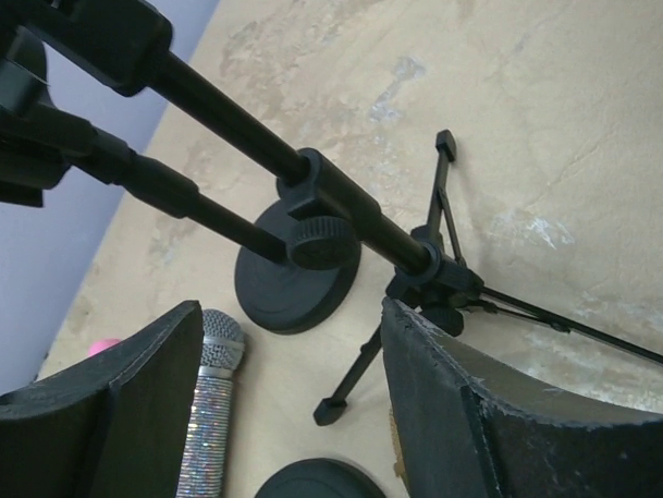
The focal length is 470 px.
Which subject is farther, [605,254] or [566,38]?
[566,38]

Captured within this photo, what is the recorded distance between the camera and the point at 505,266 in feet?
0.880

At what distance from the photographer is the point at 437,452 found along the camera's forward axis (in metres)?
0.096

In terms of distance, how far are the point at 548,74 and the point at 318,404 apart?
0.797ft

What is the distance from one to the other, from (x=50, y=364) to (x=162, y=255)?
0.214m

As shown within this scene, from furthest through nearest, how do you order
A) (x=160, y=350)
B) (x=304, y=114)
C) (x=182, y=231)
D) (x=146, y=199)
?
(x=182, y=231)
(x=304, y=114)
(x=146, y=199)
(x=160, y=350)

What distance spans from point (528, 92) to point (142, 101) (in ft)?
1.668

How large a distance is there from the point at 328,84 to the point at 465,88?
0.440 feet

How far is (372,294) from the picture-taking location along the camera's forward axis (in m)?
0.310

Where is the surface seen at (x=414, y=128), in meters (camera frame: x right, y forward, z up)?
(0.058, 0.342, 0.086)

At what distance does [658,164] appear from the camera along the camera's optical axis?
9.59 inches

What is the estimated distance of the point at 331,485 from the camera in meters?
0.263

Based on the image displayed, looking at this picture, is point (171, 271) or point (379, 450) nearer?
point (379, 450)

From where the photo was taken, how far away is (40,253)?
574 mm

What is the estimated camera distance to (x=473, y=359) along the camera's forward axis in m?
0.100

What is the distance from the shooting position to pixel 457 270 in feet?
0.721

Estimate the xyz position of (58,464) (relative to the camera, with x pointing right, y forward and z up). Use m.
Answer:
(-0.036, 0.059, -0.029)

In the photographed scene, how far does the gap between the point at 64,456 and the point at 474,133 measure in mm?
299

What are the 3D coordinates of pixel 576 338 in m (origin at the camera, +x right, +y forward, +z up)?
(0.117, 0.235, -0.043)

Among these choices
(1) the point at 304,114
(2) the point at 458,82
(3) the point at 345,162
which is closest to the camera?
(2) the point at 458,82

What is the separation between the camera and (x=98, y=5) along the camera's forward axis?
3.78 inches

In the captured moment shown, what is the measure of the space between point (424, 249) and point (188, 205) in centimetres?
13.9

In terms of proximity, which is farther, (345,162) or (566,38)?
(345,162)
